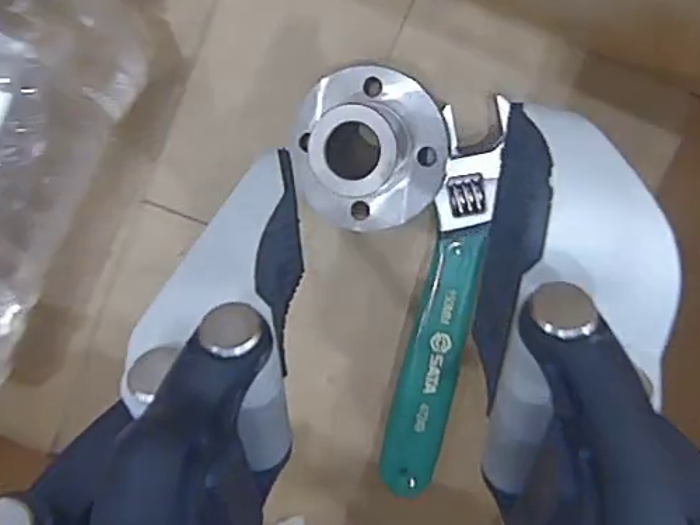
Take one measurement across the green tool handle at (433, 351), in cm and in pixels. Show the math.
Physical size ≈ 10.4 cm
Endpoints: (399, 493), (464, 230)
Apparent size = √((464 − 399)² + (493 − 230)²) = 271 px
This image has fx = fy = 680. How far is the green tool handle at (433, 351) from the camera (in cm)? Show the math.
Distance from the camera = focal length × physical size / apparent size = 680 × 10.4 / 271 = 26.1 cm
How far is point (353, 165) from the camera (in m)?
0.206
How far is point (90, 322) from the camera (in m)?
0.252
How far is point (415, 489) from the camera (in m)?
0.257
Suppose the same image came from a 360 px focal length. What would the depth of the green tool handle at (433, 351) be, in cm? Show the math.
Distance from the camera = focal length × physical size / apparent size = 360 × 10.4 / 271 = 13.8 cm
